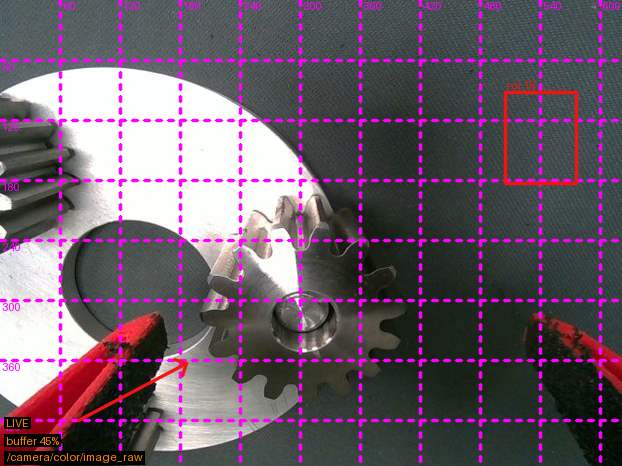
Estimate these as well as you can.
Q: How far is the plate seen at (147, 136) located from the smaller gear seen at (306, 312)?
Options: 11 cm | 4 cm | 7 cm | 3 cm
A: 7 cm
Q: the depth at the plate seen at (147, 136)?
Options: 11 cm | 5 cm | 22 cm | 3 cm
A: 11 cm
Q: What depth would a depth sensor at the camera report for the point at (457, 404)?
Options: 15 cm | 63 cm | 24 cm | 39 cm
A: 15 cm
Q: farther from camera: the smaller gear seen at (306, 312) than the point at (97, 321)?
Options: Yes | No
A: No
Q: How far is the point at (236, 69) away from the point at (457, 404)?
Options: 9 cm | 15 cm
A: 15 cm
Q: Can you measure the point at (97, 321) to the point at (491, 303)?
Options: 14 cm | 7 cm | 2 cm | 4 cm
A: 14 cm
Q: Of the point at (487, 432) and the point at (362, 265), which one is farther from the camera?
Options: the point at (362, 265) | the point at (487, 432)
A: the point at (487, 432)
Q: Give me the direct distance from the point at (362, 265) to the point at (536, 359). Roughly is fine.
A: 5 cm
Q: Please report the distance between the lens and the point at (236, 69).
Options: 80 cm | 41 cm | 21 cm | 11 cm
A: 11 cm
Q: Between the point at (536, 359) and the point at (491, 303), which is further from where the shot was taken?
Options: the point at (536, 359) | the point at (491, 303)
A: the point at (491, 303)
